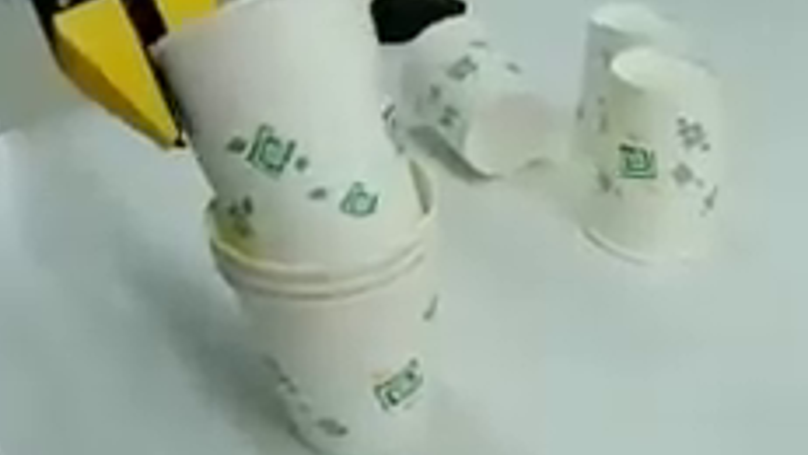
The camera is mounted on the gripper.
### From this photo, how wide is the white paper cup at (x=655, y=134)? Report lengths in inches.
Around 2.4 in across.

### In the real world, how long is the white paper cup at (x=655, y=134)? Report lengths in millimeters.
About 98 mm, I think.

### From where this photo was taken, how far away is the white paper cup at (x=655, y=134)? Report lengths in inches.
Approximately 12.6 in.

